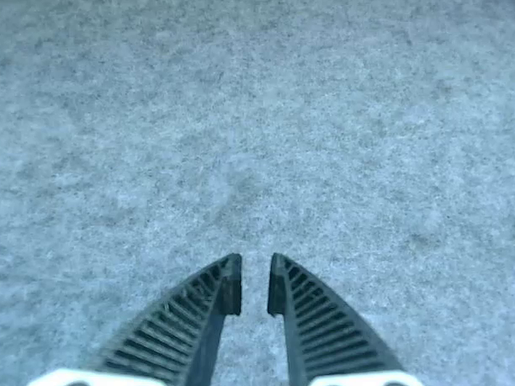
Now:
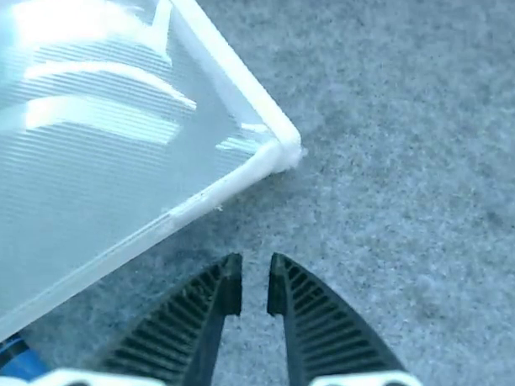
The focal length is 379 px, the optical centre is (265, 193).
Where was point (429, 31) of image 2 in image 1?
[316, 82]
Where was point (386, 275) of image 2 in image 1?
hidden
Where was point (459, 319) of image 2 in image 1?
[414, 346]
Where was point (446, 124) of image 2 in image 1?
[352, 159]
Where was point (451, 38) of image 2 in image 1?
[337, 83]
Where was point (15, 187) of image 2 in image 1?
out of view
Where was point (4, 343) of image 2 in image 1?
out of view
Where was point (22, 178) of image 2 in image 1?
out of view
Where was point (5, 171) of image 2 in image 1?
out of view
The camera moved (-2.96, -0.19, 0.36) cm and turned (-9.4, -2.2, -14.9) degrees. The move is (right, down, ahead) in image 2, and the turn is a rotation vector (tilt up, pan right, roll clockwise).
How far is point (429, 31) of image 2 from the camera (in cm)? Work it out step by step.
Same point in image 1: (316, 82)
Lens distortion: small
With the camera's turn undone = (316, 82) rotated by (9.4, 2.2, 14.9) degrees = (372, 31)
Shift in x = 372 − 429 = -57 px
Pixels from centre = 372 − 265 = 107 px
Depth = (focal length × move right − pixels from centre × move ahead) / shift = (379 × (-2.96) − 107 × 0.36) / (-57) = (-1121.84 − 38.52) / (-57) = -1160.36 / (-57) = 20.4 cm
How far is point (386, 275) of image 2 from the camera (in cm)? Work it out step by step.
Same point in image 1: hidden, so can't triangulate
Depth ≈ 16.4 cm
